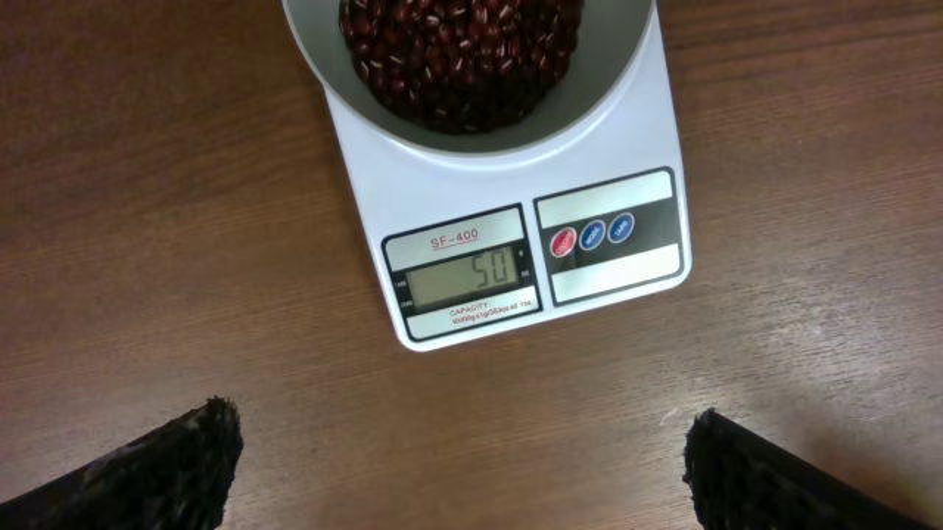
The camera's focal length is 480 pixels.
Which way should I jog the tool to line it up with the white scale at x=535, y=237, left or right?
Right.
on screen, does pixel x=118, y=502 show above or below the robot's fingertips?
Below.
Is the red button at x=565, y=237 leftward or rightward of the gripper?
Right.
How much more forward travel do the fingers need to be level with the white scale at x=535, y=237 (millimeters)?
141 mm.
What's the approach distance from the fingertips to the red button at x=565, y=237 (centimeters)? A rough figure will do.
14 cm.
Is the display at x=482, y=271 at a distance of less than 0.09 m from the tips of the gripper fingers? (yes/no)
No.
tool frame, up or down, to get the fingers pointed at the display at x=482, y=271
Down.
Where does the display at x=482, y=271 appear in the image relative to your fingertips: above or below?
Above.
